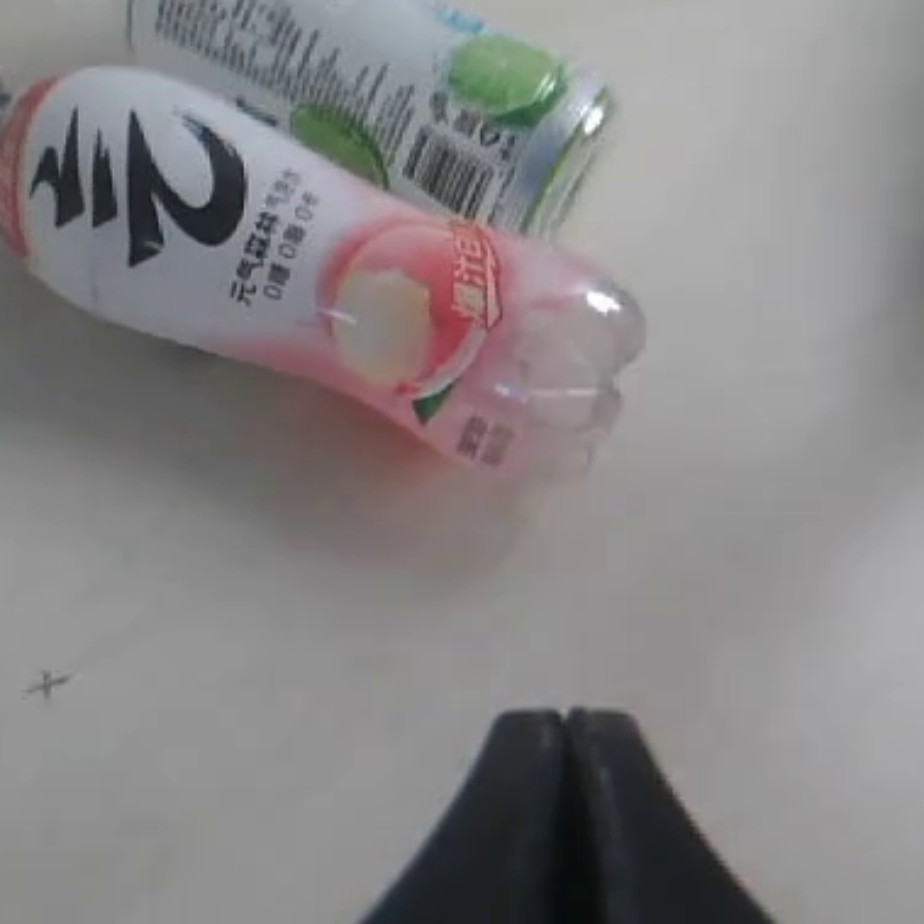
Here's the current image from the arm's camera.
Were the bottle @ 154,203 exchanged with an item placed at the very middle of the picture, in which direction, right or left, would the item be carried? left
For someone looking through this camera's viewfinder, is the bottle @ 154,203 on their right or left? left
